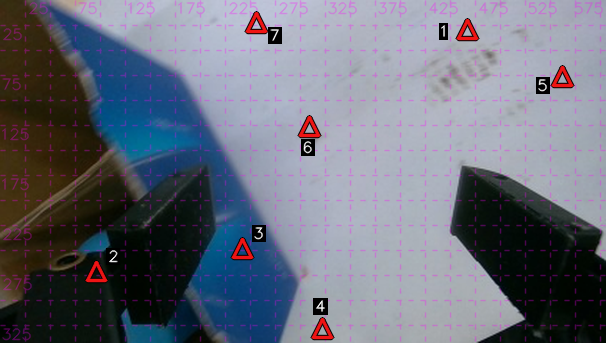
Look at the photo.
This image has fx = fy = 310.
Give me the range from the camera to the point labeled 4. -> 12.6 in
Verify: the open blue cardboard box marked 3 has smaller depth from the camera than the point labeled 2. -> Nope
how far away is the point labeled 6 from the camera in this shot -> 12.0 in
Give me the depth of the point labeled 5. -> 11.0 in
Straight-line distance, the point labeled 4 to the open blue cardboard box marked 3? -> 5.9 in
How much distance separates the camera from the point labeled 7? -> 11.9 in
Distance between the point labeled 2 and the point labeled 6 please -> 10.1 in
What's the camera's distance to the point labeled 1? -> 11.2 in
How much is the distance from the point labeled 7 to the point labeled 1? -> 7.8 in
